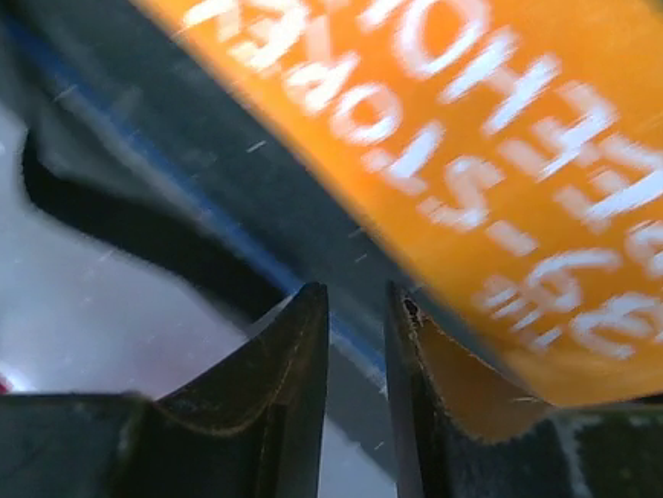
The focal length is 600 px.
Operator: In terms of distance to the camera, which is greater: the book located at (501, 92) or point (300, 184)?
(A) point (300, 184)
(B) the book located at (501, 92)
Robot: A
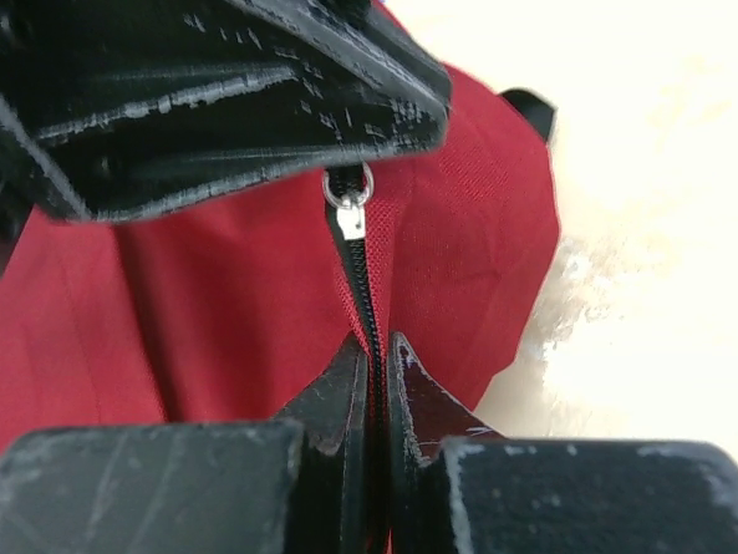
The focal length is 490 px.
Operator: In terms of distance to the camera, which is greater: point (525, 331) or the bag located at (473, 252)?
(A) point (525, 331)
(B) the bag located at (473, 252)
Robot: A
